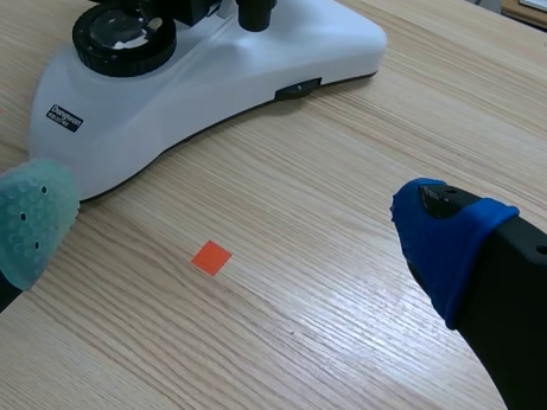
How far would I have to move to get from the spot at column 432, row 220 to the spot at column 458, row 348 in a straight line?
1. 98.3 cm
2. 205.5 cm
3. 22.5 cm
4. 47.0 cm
3
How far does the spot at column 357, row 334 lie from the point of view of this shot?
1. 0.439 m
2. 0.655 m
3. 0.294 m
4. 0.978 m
3
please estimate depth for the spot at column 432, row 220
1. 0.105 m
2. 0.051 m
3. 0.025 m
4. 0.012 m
1
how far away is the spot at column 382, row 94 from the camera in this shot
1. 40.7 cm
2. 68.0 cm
1
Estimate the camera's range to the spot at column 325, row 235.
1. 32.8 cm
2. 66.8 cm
1
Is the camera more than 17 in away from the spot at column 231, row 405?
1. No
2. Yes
1
